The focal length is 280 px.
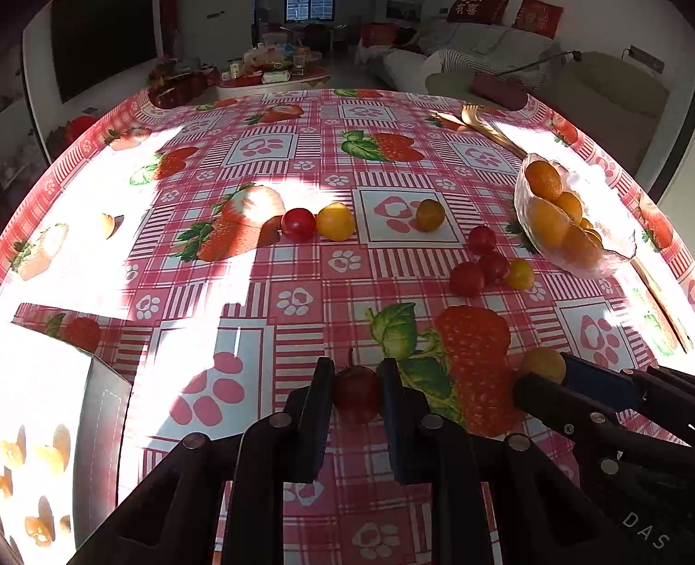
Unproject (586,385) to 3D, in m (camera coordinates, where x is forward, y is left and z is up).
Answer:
(0.096, -0.118, -0.050)

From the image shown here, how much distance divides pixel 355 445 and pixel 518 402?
7.9 cm

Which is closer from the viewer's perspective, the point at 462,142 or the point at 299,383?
the point at 299,383

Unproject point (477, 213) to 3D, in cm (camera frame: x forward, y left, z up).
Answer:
(21.1, -10.5, 5.7)

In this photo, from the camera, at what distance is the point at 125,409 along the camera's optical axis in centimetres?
10.2

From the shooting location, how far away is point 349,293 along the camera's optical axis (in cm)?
15.6

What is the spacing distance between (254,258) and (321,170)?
0.114 m

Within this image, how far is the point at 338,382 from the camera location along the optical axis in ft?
0.358

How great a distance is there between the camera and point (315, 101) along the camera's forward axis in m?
0.378

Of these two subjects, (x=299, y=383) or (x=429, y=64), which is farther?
(x=429, y=64)

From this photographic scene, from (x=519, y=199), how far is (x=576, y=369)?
0.440 feet

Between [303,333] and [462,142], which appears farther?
[462,142]

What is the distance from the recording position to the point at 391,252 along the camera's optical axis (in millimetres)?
176

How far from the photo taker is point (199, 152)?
0.269 metres

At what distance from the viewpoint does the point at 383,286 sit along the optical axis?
0.523 feet

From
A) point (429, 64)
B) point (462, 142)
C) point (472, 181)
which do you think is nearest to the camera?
point (472, 181)

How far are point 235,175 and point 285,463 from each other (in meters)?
0.236

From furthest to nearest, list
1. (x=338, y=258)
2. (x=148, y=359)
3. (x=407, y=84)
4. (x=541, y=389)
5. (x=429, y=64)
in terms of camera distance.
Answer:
(x=407, y=84) > (x=429, y=64) > (x=338, y=258) > (x=148, y=359) > (x=541, y=389)

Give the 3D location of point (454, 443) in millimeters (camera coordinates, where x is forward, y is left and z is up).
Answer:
(60, -27, -41)

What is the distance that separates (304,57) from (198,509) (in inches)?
82.06

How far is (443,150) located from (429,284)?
0.203 meters

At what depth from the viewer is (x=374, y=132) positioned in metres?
0.298

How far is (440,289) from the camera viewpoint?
160mm
